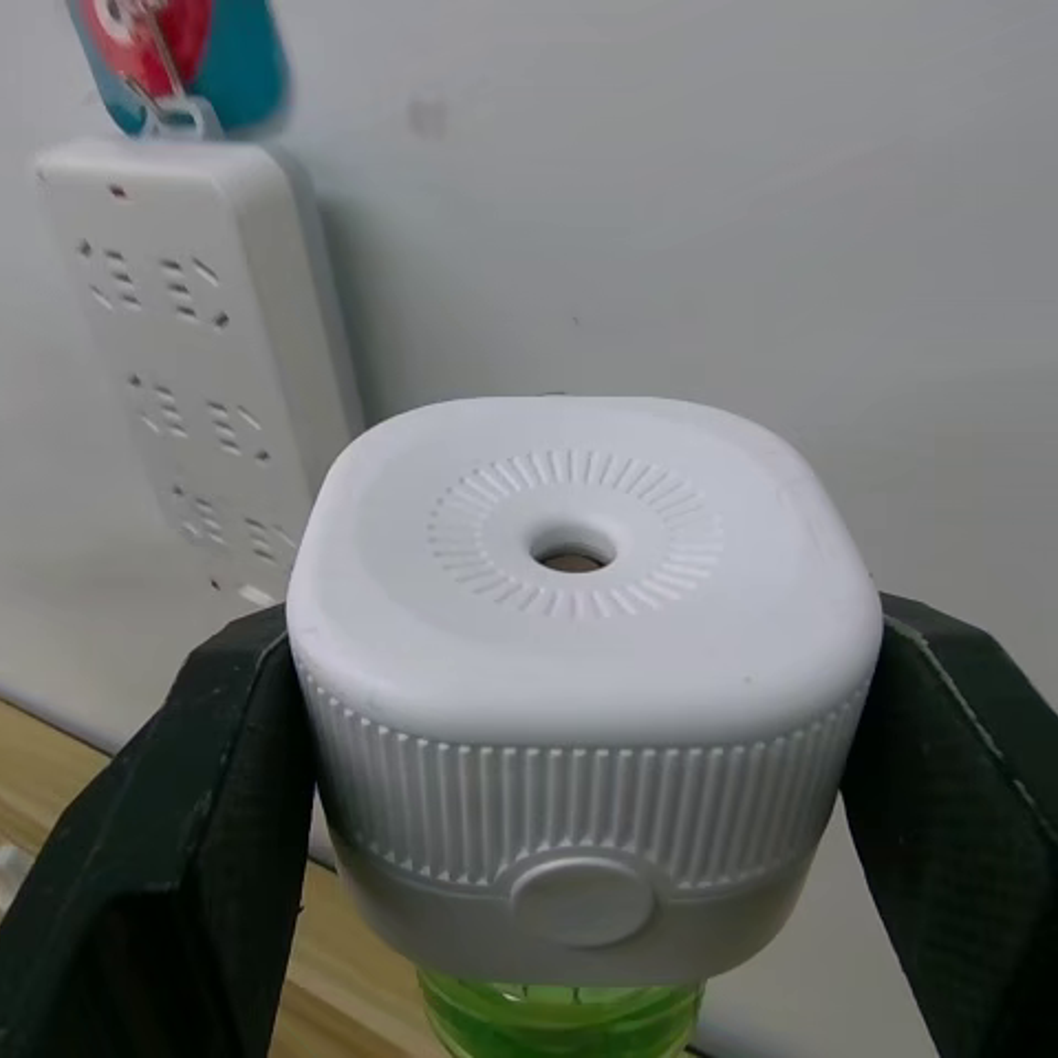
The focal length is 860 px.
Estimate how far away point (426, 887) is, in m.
0.08
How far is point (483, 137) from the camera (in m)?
0.22
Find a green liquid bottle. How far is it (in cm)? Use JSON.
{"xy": [560, 1015], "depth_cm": 9.3}
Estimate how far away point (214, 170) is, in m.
0.23
